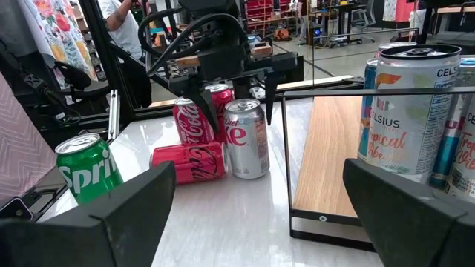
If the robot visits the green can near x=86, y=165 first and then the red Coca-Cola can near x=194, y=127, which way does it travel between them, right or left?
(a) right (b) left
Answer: (a) right
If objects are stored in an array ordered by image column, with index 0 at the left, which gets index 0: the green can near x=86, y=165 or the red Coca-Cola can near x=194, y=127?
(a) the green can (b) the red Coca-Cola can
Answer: (a) the green can
